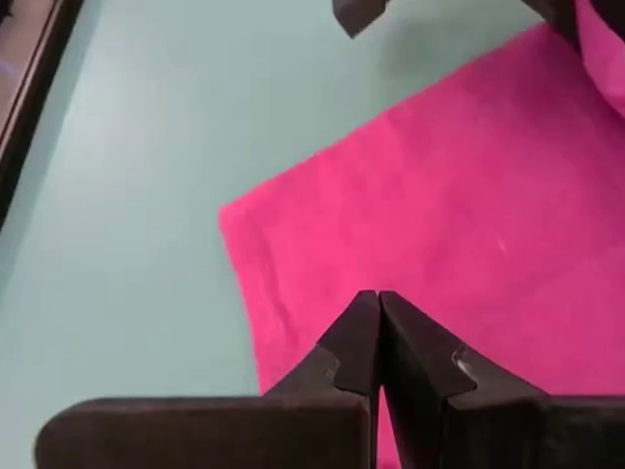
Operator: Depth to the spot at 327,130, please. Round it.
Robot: Somewhere near 23 centimetres.
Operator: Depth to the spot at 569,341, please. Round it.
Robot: Somewhere near 14 centimetres.
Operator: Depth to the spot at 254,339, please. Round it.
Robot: Somewhere near 19 centimetres.
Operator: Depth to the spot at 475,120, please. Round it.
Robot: Somewhere near 19 centimetres.
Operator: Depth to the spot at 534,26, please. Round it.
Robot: Somewhere near 20 centimetres.
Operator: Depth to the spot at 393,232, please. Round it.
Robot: Somewhere near 19 centimetres.
